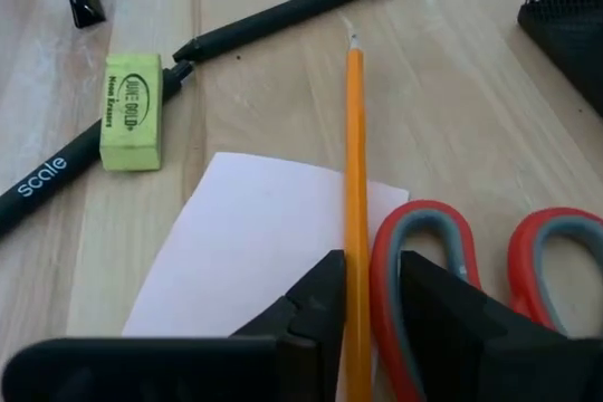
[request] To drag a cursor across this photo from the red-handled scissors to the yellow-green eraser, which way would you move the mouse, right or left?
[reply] left
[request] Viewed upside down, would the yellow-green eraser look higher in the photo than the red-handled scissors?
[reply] no
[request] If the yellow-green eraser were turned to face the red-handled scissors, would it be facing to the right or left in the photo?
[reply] right
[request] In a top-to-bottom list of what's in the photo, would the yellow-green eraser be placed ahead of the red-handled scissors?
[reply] yes
